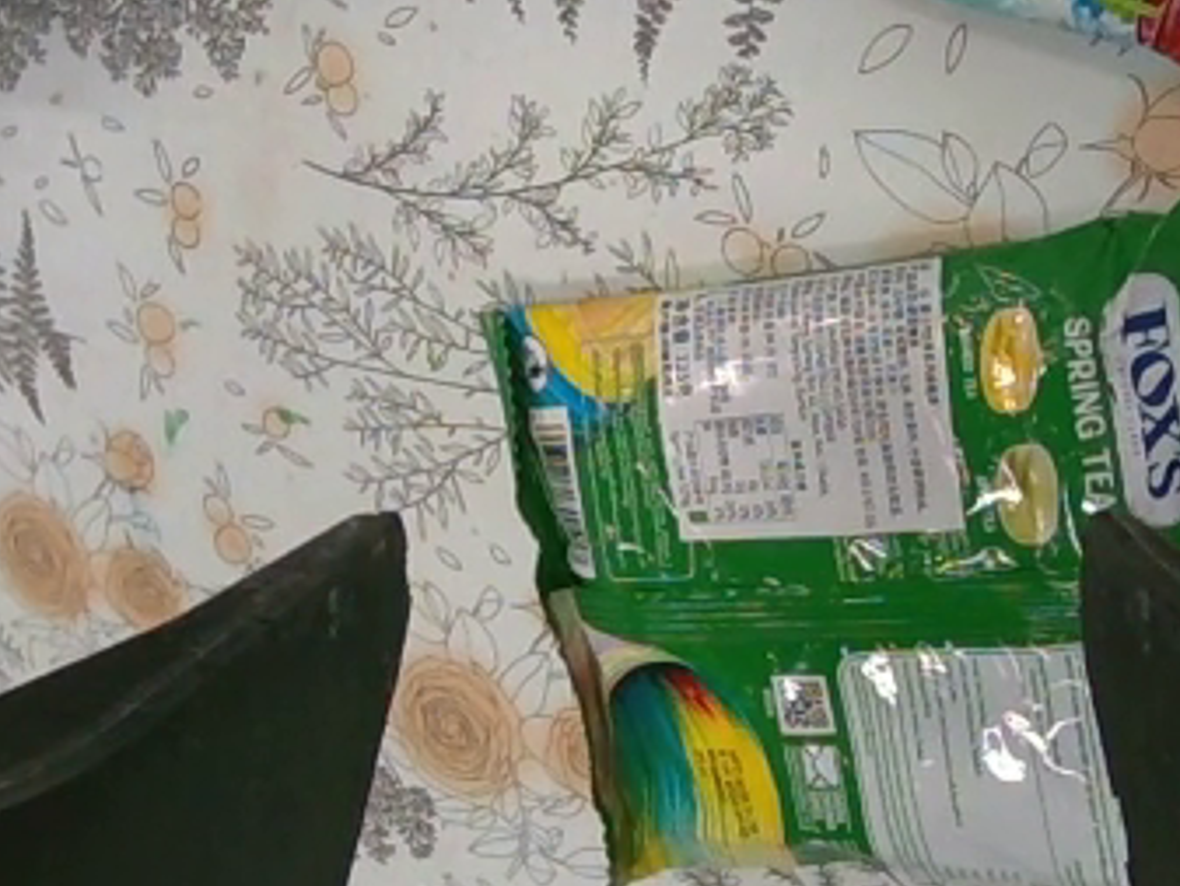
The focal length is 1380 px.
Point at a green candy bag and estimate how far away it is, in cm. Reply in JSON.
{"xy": [807, 495], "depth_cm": 25.8}
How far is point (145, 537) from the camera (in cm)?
37.7
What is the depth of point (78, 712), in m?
0.09
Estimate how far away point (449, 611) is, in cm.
33.7
